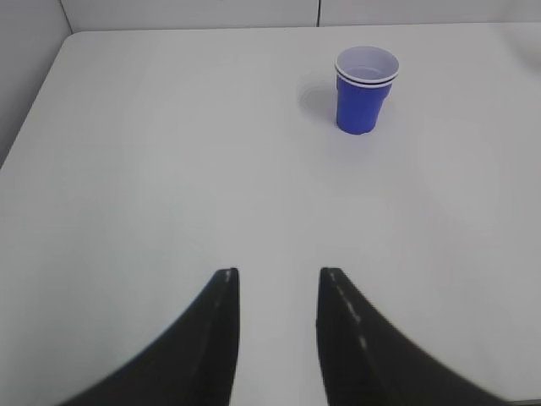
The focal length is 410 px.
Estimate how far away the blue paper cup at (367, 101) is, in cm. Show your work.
True size ≈ 10.2 cm
Edge pixels: (367, 46), (367, 132)
Size in the image = 132 - 46 = 86 px
Depth = focal length · true size / size in the image = 410 · 10.2 / 86 = 48.6 cm
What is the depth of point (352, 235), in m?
0.424
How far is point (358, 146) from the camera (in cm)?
51.1
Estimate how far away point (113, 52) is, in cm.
64.2
